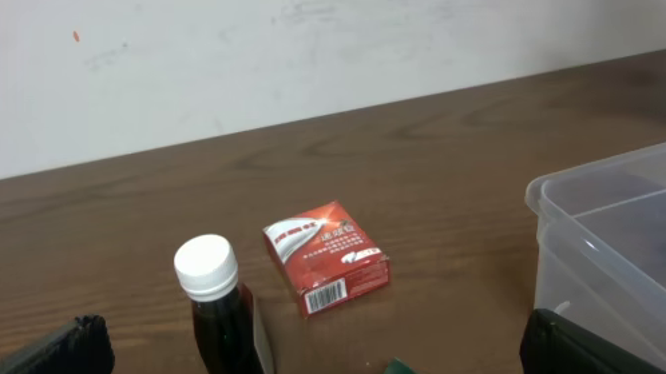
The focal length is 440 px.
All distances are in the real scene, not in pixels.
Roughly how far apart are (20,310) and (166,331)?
0.15 meters

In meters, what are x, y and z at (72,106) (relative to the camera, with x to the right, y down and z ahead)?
(-0.345, -0.107, 0.549)

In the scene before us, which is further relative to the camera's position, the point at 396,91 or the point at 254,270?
the point at 396,91

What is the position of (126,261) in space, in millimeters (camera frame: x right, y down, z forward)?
(-194, 70, 395)

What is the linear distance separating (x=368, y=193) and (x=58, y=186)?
40.4 centimetres

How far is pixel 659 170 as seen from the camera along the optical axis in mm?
283

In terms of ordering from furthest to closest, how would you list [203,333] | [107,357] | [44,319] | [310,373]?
[44,319] → [310,373] → [203,333] → [107,357]

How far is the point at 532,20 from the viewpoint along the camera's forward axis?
60.1 centimetres

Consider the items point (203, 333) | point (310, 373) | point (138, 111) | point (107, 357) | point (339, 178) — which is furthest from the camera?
point (138, 111)

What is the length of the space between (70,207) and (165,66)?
8.28 inches

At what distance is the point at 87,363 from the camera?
84 millimetres

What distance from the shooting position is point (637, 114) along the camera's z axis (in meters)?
0.51

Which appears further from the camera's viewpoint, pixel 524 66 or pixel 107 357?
pixel 524 66

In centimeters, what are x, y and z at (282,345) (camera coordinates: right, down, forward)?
(-3.5, 10.9, 29.9)

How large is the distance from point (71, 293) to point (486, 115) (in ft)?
1.64

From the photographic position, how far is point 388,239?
1.248 ft

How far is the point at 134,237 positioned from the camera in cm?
42.5

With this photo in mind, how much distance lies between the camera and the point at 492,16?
587 mm

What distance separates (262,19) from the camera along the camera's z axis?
537 millimetres

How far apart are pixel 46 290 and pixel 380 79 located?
0.47 m

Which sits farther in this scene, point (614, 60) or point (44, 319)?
point (614, 60)

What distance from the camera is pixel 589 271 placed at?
0.737 feet

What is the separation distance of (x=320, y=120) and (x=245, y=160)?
129mm
